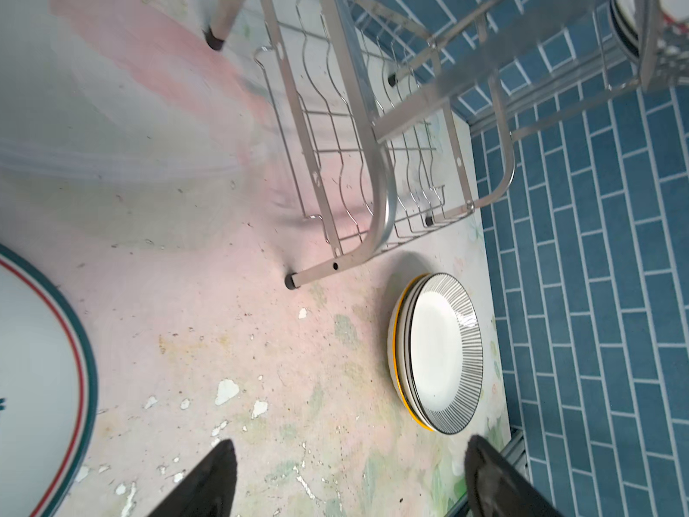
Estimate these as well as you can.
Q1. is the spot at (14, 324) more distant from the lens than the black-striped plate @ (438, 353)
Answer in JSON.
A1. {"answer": false}

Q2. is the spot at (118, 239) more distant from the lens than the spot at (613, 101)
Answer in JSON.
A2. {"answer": false}

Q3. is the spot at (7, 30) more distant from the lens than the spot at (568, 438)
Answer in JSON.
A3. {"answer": false}

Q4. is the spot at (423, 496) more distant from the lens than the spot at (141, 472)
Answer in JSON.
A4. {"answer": true}

